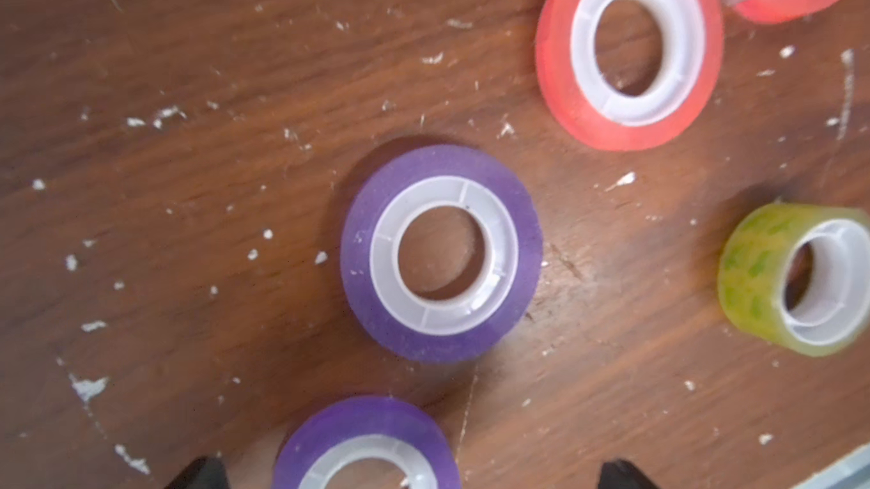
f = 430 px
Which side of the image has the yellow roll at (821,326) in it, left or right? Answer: right
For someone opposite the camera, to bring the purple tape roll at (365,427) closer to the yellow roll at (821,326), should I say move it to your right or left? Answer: left
